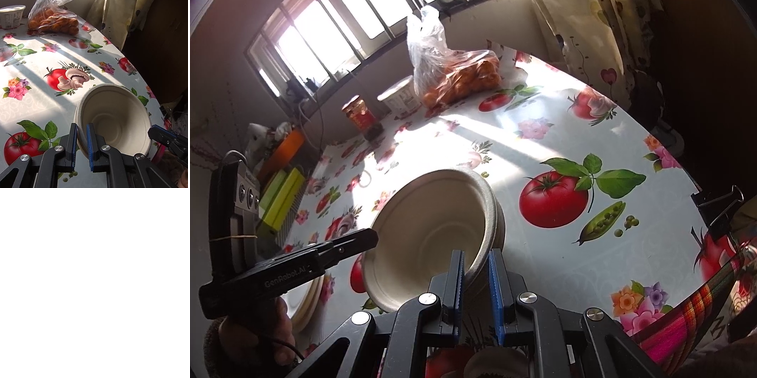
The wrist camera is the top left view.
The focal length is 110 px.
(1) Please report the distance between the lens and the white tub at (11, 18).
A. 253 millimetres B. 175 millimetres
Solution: A
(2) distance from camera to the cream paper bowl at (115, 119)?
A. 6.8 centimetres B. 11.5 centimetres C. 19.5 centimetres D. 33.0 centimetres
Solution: C
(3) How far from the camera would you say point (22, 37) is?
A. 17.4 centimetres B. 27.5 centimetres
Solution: B
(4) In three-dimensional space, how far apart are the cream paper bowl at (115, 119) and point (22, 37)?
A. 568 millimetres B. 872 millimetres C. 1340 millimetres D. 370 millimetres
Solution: D
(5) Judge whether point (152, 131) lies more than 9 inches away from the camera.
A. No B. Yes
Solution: A
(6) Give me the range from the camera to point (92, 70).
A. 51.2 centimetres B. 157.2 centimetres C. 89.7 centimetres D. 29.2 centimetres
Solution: D
